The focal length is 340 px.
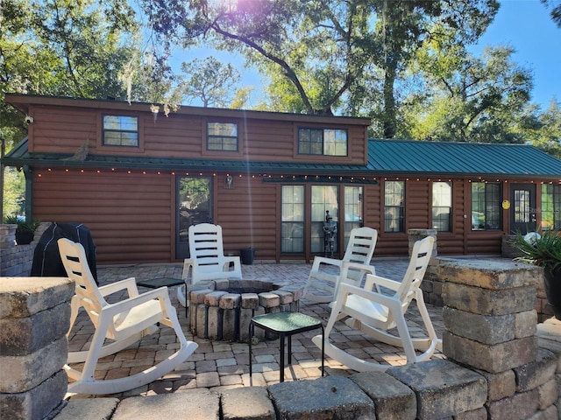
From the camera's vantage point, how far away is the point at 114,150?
7.76 meters

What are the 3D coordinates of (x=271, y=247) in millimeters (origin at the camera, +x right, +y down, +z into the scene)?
(-225, 910, 8375)

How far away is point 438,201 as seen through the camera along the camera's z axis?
9.42 metres

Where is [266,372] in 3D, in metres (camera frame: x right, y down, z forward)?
(-0.11, 1.20, 2.54)

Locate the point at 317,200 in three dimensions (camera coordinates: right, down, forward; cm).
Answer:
(93, -23, 859)

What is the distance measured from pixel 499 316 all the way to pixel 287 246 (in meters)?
6.92

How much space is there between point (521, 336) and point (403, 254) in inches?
302

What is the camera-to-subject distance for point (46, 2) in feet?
30.7

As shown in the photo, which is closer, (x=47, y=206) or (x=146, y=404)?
(x=146, y=404)

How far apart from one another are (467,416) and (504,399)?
250 millimetres

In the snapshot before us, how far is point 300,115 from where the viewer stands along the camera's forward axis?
28.5ft

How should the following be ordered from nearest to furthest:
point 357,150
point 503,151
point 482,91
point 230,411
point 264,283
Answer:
point 230,411
point 264,283
point 357,150
point 503,151
point 482,91

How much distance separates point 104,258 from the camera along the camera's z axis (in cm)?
752

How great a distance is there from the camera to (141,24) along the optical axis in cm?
657

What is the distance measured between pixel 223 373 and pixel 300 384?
1.20 metres

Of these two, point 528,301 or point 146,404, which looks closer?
point 146,404

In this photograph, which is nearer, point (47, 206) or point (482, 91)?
point (47, 206)

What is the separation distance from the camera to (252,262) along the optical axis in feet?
26.6

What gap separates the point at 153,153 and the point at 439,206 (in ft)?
24.8

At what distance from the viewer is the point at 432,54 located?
56.3 ft

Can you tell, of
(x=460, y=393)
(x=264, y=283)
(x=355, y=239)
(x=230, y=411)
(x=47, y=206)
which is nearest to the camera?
(x=230, y=411)

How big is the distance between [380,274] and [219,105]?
16700mm

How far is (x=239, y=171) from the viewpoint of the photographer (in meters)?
7.82
